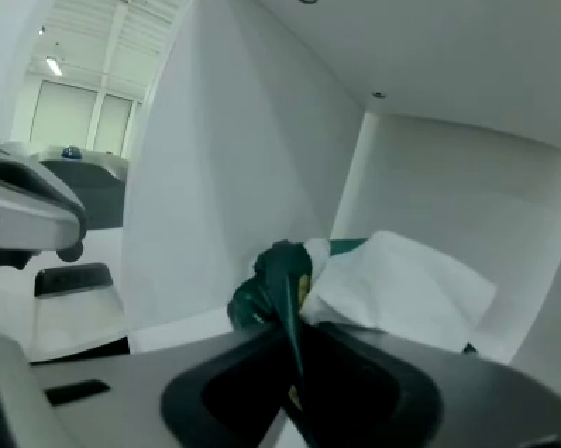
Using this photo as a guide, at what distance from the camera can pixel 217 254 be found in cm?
15.4

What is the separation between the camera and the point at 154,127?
0.319ft

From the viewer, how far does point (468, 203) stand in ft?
0.561

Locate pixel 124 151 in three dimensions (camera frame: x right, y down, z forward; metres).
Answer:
(-3.976, -1.792, 4.663)

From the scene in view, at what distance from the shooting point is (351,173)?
0.255m

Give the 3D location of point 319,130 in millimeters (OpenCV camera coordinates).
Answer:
(35, -88, 187)

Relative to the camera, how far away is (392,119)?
0.731ft

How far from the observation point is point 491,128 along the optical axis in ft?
0.464

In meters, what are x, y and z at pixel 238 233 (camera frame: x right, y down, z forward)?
(-0.032, 0.007, 0.161)

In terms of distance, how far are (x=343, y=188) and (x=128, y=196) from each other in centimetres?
22.3

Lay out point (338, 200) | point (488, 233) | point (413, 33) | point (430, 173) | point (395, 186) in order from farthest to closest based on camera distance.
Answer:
point (338, 200)
point (395, 186)
point (430, 173)
point (488, 233)
point (413, 33)

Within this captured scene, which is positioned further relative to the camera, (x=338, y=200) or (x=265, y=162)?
(x=338, y=200)

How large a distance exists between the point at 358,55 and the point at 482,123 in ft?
0.462

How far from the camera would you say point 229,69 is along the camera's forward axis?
11.0cm

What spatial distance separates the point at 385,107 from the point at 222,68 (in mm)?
188

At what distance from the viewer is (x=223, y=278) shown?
0.540 ft

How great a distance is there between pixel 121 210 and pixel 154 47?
3256mm

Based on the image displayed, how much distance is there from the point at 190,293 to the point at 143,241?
0.182 feet

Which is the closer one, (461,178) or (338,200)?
(461,178)

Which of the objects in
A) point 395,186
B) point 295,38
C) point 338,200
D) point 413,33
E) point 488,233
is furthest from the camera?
point 338,200

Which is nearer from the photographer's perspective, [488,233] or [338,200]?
[488,233]

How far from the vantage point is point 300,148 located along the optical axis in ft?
0.587

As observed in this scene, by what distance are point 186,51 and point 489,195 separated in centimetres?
27.7
